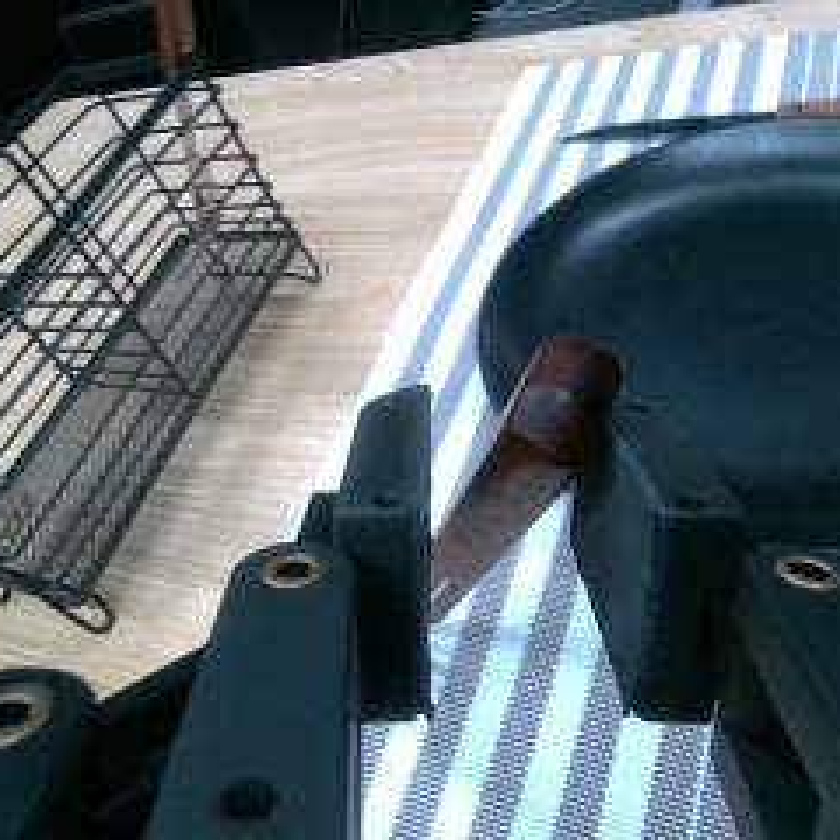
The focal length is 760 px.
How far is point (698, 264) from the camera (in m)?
0.31
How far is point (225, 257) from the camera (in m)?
0.43
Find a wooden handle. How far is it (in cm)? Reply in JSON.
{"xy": [551, 425], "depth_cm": 9.2}
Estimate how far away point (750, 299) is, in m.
0.29
